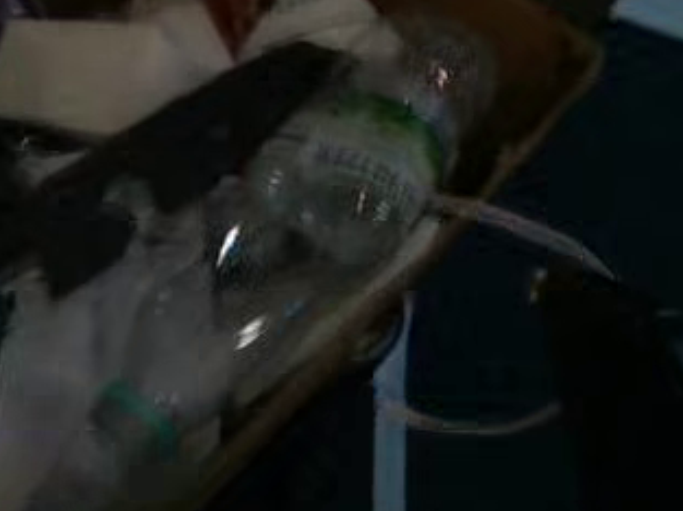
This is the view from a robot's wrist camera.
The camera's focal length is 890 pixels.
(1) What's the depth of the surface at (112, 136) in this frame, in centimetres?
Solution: The camera is 35.1 centimetres from the surface at (112, 136).
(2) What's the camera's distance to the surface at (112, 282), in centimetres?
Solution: That's 29.8 centimetres.
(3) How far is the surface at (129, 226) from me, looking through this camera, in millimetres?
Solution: Its depth is about 299 millimetres.
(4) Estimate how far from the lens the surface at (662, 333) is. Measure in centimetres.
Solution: It's roughly 9.0 centimetres from the lens.
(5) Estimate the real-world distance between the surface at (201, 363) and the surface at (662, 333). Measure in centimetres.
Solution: 23.7 centimetres or so.
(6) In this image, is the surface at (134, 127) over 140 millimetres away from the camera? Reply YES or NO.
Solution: YES.
